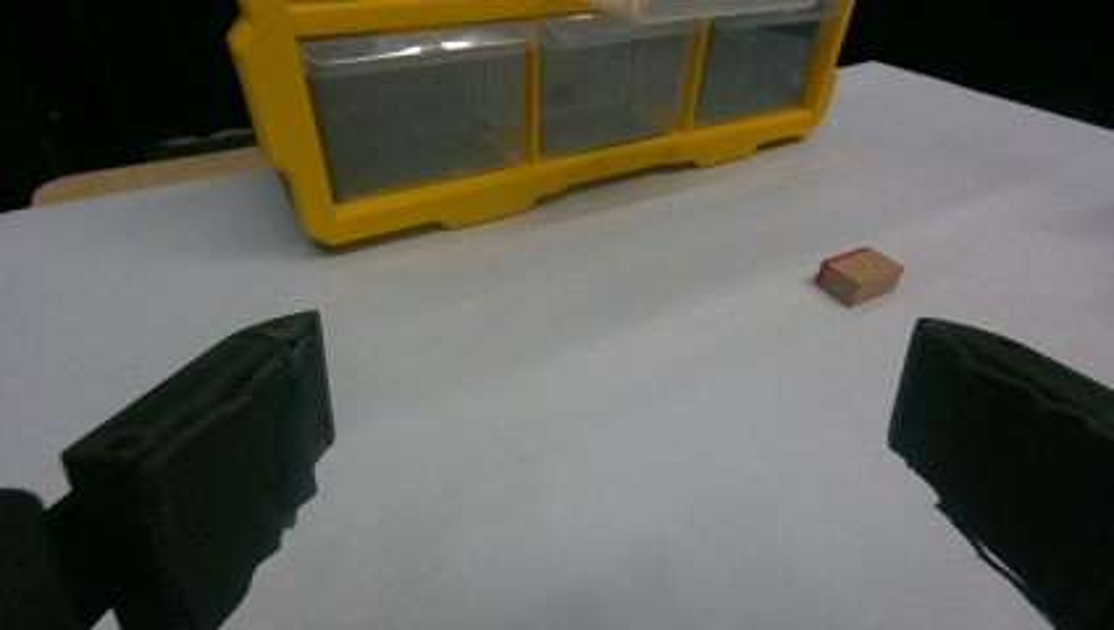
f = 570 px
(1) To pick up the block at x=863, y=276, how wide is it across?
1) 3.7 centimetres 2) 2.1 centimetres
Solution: 1
